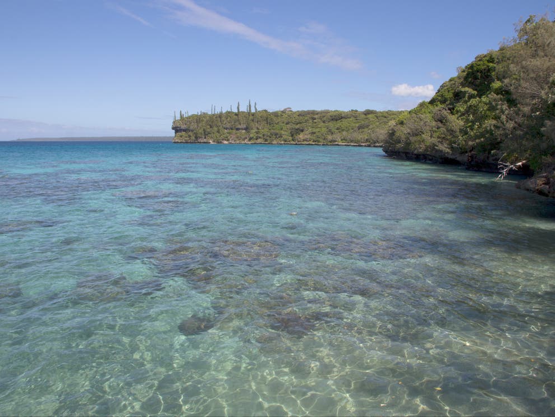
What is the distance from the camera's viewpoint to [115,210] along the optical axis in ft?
60.1

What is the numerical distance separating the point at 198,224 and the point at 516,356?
482 inches

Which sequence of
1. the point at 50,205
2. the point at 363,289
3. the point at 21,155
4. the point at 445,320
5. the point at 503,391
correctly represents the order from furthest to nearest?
the point at 21,155
the point at 50,205
the point at 363,289
the point at 445,320
the point at 503,391

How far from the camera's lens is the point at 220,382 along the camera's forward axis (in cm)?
587

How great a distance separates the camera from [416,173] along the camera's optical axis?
139 feet

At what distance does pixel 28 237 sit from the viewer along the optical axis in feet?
43.2

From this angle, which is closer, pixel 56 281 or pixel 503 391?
pixel 503 391

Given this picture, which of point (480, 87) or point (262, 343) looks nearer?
point (262, 343)

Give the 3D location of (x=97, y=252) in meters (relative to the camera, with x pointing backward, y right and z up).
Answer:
(-11.67, -5.86, -1.43)

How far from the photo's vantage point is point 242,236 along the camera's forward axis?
13.9 meters

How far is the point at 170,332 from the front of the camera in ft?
23.7

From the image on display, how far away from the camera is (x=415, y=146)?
60.1m

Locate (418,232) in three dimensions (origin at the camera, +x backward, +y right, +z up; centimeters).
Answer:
(-1510, 592, -103)

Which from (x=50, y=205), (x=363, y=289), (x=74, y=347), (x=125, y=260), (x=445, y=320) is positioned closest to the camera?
(x=74, y=347)

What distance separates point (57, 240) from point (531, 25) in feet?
106

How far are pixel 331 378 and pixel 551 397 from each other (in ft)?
10.9

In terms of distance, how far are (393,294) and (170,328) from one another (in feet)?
17.7

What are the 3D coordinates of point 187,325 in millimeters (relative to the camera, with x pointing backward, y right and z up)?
(-7518, -1882, -2452)

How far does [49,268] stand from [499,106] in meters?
30.9

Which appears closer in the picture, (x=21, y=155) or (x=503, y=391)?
(x=503, y=391)

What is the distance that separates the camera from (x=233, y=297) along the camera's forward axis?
8694 mm

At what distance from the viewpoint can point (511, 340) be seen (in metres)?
7.05

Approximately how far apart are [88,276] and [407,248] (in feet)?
33.7
